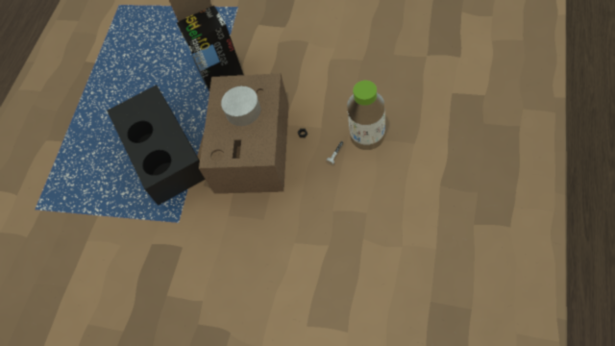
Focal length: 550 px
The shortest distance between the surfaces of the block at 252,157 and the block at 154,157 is 1.0 centimeters.
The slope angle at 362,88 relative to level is 0 deg.
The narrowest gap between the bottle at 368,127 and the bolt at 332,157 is 1.2 centimeters.
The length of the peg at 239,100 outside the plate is 2.4 centimeters.
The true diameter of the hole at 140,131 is 3.8 centimeters.
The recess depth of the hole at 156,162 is 3.7 centimeters.
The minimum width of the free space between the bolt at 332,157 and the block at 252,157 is 5.8 centimeters.
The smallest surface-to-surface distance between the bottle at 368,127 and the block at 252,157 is 9.3 centimeters.
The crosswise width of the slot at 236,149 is 1.0 centimeters.
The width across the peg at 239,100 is 4.8 centimeters.
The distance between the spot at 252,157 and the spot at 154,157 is 15.8 centimeters.
